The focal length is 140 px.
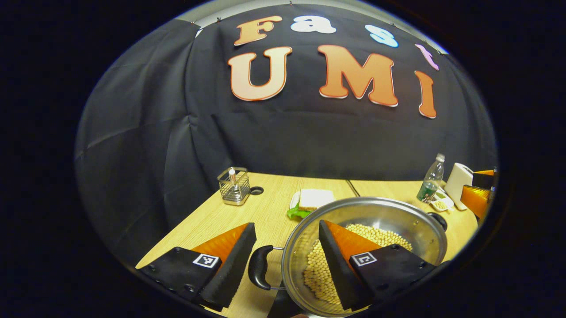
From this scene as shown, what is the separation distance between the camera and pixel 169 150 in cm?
51.2

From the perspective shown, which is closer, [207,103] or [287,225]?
[287,225]

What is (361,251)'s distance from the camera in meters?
0.07

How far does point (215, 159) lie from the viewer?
0.72 metres

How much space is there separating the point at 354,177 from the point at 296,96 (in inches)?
18.31

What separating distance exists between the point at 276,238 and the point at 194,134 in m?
0.68

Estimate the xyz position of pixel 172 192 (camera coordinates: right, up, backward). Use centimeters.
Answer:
(-54.4, -18.4, -52.9)

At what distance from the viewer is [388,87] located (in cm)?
37.1

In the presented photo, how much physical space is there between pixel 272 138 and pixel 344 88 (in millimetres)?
383

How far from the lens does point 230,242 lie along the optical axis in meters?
0.09

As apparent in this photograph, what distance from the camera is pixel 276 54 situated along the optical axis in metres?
0.42

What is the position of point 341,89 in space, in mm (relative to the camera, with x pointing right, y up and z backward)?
(224, 303, -438)

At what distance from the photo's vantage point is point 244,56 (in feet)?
1.45

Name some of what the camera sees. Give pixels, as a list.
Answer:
- wooden table (212,221)
- steel pot (367,207)
- plate (294,201)
- wire holder (233,187)

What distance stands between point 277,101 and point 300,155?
27.3cm

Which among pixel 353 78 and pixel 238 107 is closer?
pixel 353 78

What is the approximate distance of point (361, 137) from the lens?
493 millimetres
